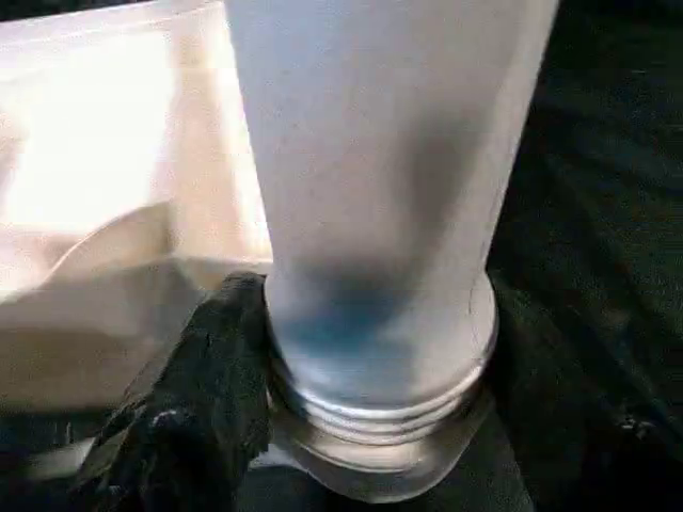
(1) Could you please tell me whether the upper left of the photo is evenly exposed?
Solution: No, part of the upper left is overexposed and washed out to white.
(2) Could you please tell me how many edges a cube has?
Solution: Twelve edges
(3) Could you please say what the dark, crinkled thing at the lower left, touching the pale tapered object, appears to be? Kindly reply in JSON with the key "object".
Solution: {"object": "gripper finger"}
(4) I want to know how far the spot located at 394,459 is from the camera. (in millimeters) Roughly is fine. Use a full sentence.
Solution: From the lens, the spot located at 394,459 is about 83 millimeters away.
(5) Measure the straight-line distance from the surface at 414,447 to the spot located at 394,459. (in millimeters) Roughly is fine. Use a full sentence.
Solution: The vector from the surface at 414,447 to the spot located at 394,459 has a length of 5 millimeters.
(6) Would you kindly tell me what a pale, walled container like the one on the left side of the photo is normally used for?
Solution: It is normally used for holding or storing things.
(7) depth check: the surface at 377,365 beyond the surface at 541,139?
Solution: No.
